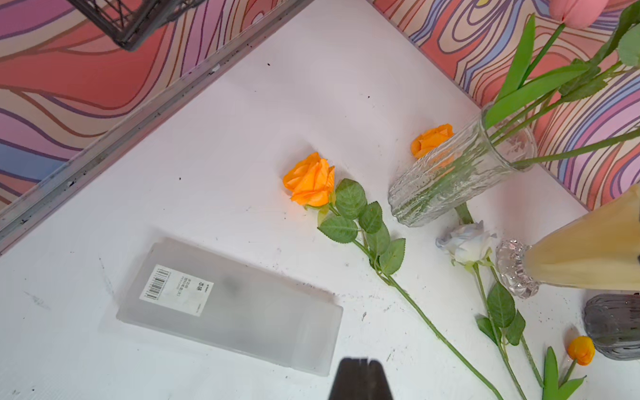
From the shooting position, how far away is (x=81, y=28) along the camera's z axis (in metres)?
0.309

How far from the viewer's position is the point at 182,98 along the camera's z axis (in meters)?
0.437

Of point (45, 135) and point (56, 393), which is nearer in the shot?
point (56, 393)

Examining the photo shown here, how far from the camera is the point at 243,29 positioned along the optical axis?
0.539 m

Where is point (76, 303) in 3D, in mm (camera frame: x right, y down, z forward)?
(-220, 89, 323)

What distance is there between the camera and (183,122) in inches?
16.23

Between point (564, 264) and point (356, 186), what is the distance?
30.3 cm

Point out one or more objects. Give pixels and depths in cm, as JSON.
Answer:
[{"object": "orange tulip", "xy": [581, 349], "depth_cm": 46.7}]

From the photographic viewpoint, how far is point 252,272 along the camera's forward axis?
0.375 meters

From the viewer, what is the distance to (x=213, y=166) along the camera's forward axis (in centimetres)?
40.6

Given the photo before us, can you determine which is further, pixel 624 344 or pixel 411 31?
pixel 411 31

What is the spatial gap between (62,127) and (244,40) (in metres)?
0.261

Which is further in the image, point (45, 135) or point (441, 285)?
point (441, 285)

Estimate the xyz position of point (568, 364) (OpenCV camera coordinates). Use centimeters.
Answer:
(40.4, 25.0, 47.5)

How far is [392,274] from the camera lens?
0.432 m

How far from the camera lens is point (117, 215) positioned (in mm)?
357

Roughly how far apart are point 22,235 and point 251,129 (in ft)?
0.801

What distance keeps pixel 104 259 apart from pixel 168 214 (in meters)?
0.068
